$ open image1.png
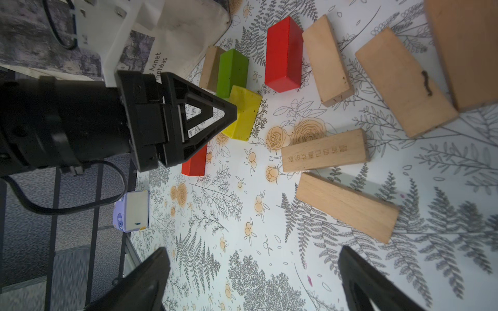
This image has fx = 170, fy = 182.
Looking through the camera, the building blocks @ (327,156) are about 15.2 cm away.
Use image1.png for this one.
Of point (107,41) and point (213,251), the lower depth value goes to point (107,41).
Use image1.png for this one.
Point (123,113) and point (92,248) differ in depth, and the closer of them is point (123,113).
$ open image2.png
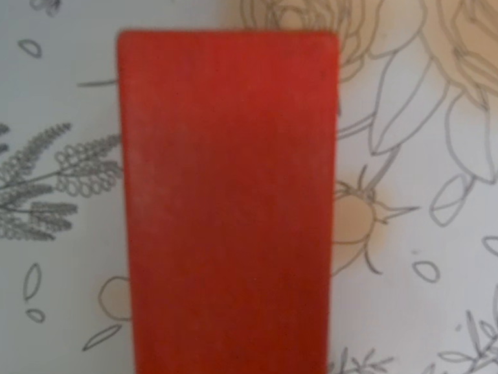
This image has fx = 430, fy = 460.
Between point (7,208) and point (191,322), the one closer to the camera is point (191,322).
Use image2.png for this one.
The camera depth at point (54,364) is 9.2 cm.
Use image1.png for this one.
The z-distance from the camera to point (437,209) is 11.5 cm.
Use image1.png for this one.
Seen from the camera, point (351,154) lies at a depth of 13.9 cm.
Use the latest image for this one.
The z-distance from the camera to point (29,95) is 8.7 cm.
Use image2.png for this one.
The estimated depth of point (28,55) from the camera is 8.6 cm.
